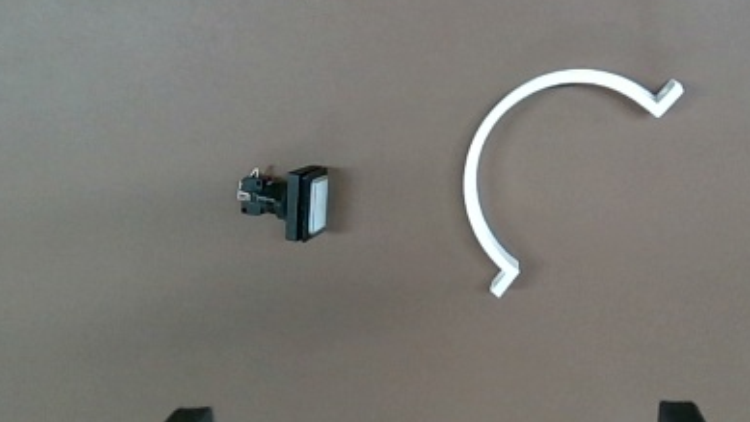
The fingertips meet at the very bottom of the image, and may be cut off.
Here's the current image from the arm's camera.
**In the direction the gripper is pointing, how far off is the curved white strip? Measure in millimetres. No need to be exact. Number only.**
359

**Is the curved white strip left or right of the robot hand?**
right

